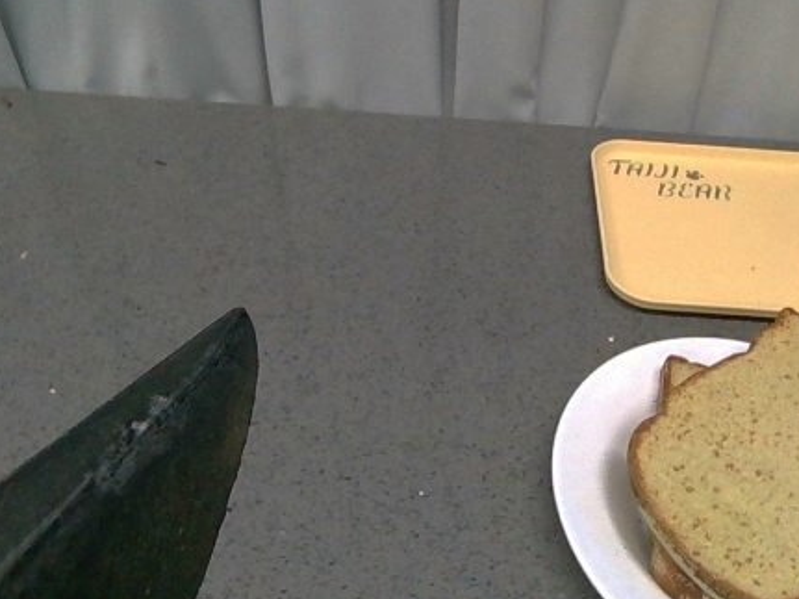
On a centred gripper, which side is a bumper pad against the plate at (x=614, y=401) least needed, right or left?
left
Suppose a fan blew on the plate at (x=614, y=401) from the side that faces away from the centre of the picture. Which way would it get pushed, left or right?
left
